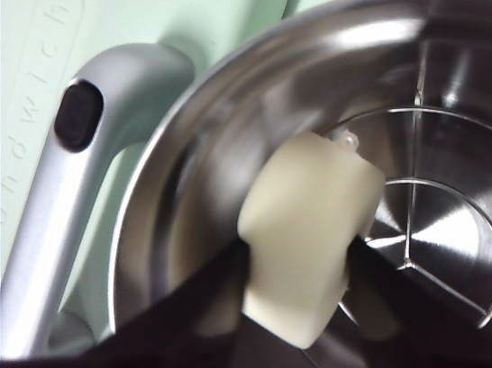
<question>0.01 m wide hole, the smooth cream block pass or not</question>
<answer>no</answer>
<question>What's the real length of the smooth cream block, longest dimension (meters)? Roughly is fine. Tell me briefly.</question>
<answer>I'd guess 0.05 m.</answer>
<question>Camera-to-smooth cream block range (meters)? Roughly is fine. Tell me briefly.</question>
<answer>Its depth is about 0.11 m.</answer>
